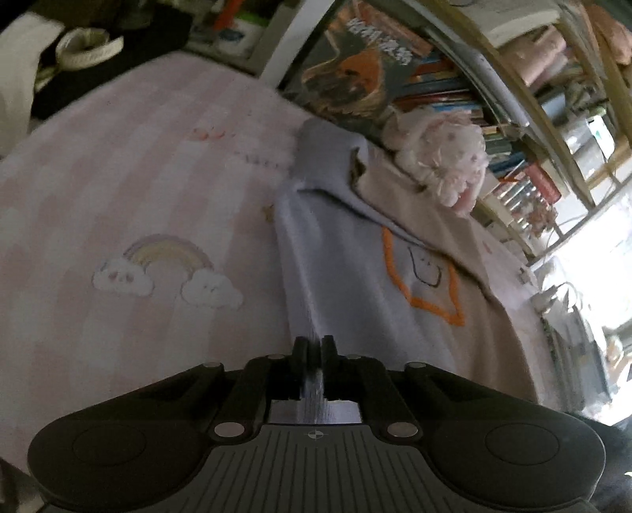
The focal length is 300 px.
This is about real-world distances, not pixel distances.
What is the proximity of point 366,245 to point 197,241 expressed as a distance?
170 millimetres

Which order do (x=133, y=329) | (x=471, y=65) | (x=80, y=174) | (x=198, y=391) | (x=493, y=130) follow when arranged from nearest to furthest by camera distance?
(x=198, y=391) < (x=133, y=329) < (x=80, y=174) < (x=471, y=65) < (x=493, y=130)

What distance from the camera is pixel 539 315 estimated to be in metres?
0.612

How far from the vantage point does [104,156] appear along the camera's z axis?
0.191 m

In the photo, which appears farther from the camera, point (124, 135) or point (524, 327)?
point (524, 327)

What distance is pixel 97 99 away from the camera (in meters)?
0.216

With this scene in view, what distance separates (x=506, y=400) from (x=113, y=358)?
177mm

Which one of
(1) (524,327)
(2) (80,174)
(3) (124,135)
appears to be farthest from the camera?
(1) (524,327)

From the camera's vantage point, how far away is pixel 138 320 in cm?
15.0

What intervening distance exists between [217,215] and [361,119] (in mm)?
357

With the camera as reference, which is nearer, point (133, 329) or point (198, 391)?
point (198, 391)

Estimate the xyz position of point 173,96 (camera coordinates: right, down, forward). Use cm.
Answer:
(-17.9, -21.8, 28.8)

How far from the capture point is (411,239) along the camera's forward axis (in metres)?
0.359

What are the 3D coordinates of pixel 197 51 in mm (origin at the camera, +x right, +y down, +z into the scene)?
(-231, -427, 416)

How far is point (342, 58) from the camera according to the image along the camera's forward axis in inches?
15.73

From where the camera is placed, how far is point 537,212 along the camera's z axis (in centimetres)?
68.5

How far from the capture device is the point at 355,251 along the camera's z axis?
10.82 inches

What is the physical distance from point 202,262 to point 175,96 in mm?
251

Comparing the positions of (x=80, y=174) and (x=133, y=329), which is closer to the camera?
(x=133, y=329)

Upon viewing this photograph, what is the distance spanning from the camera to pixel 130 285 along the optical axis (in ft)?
0.517

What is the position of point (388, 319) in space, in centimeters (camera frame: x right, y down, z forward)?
(5.9, 3.9, 23.8)

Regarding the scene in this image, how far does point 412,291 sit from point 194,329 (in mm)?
222

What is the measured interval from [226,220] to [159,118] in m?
0.158
